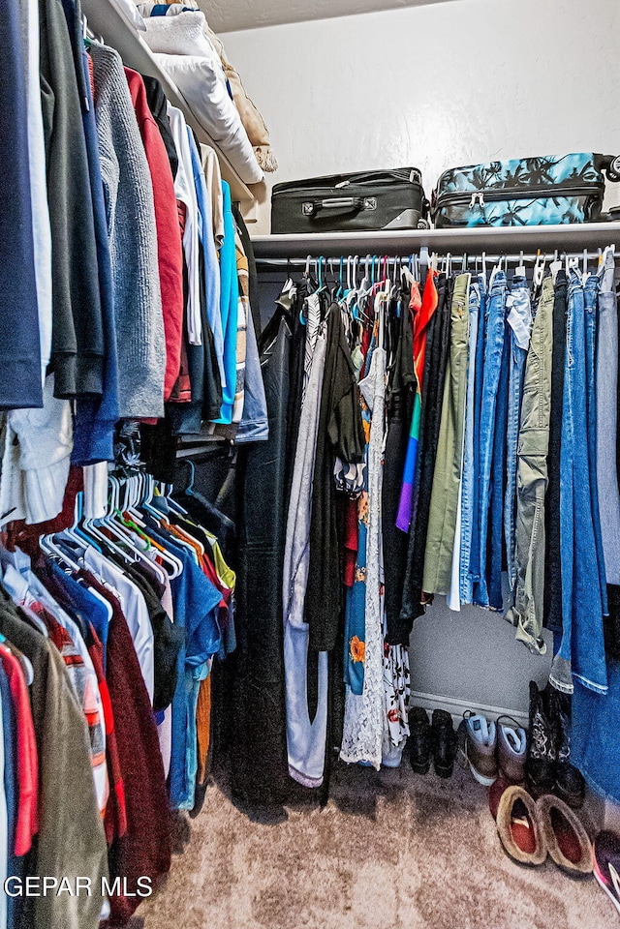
Query: Which object is longer along its longest side, the black shoe near x=563, y=751 or the hanging black garment near x=263, y=589?
Result: The hanging black garment.
Query: Would you say the metal closet rod near x=442, y=254 or the pair of jeans on hanger near x=579, y=505 is farther from the camera?
Result: The metal closet rod.
Query: In the real world, how long is the pair of jeans on hanger near x=579, y=505? No need to be exact. Don't use digits.
Result: Ninety-eight centimetres.
Query: Depth of the black shoe near x=563, y=751 from the viewer? No need to be exact. Don't use digits.
Result: One hundred sixty-three centimetres.
